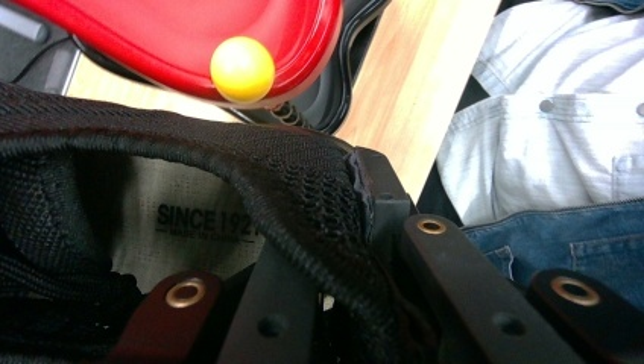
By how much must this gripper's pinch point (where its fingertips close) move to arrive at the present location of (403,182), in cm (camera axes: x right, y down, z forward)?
(11.0, -0.1, 37.6)

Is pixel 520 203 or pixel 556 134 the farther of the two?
pixel 520 203

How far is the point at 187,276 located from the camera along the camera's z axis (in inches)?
2.68

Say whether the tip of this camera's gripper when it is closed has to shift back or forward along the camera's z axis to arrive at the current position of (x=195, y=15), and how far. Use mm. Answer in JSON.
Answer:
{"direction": "forward", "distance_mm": 65}

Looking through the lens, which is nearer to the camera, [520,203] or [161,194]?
[161,194]

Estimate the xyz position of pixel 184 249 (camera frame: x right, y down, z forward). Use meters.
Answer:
(-0.054, 0.026, 0.128)

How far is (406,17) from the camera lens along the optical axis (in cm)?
47.9

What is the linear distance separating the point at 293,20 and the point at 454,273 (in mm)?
164

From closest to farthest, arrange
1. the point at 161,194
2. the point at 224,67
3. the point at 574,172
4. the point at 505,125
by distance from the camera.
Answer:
the point at 161,194 → the point at 224,67 → the point at 574,172 → the point at 505,125

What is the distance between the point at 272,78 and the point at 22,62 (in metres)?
1.787

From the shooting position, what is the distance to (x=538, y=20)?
500mm

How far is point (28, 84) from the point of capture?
1385 mm

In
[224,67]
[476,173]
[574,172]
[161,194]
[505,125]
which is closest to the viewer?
[161,194]

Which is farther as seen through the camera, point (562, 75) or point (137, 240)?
point (562, 75)

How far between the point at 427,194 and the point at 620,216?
0.245 m

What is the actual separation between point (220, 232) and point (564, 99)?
46.1cm

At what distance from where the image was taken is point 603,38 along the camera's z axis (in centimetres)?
41.7

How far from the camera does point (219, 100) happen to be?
0.589 feet

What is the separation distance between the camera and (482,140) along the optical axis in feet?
1.628

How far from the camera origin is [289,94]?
19.0 centimetres

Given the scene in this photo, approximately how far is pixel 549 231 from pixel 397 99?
26.9cm

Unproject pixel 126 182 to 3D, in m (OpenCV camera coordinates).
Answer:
(-0.073, 0.000, 0.123)

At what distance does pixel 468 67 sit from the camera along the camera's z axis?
47.1 centimetres

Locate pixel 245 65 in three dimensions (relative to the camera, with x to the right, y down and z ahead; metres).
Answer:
(-0.036, -0.054, 0.154)

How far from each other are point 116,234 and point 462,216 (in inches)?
19.81

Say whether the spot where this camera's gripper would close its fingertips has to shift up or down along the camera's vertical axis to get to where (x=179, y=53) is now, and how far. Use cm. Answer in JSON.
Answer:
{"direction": "up", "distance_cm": 7.1}

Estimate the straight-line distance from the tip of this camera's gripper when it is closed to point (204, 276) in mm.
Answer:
58
